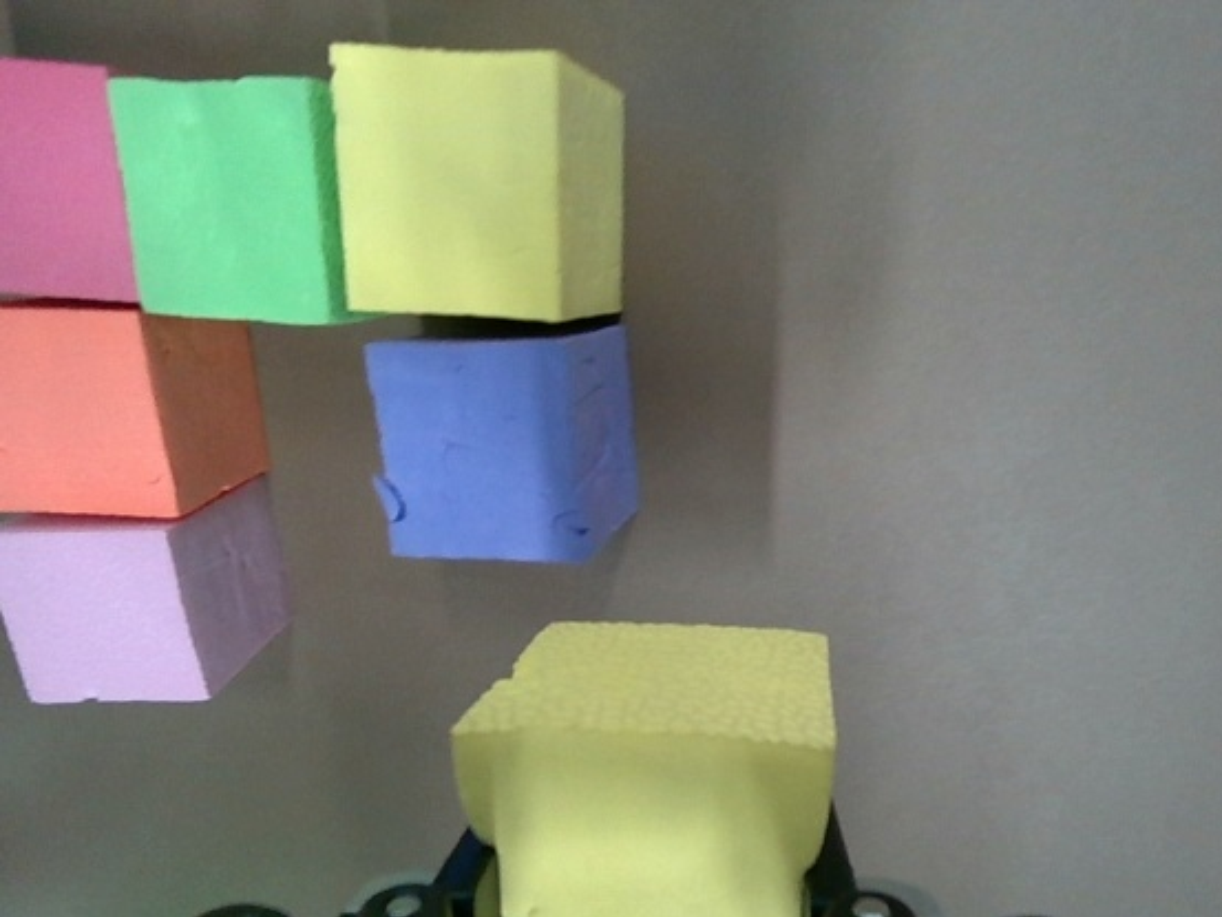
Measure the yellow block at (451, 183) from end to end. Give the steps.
True size: about 7.8 cm
Edges: (341, 183), (622, 183)
Apparent size = 622 - 341 = 281 px
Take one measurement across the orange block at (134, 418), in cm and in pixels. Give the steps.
True size: about 6.1 cm
Edges: (134, 308), (134, 515)
Apparent size = 515 - 308 = 207 px
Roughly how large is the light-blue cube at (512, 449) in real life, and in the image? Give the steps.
True size: about 7.7 cm
Edges: (383, 458), (633, 441)
Apparent size = sqrt((633 - 383)^2 + (458 - 441)^2) = 251 px
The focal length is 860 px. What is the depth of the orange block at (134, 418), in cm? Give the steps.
Distance = focal length * true size / apparent size = 860 * 6.1 / 207 = 25.3 cm
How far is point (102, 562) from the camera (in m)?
0.26
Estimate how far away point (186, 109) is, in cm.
21.7
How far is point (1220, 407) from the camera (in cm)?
25.2
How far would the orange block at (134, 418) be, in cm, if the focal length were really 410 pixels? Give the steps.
Distance = focal length * true size / apparent size = 410 * 6.1 / 207 = 12.1 cm
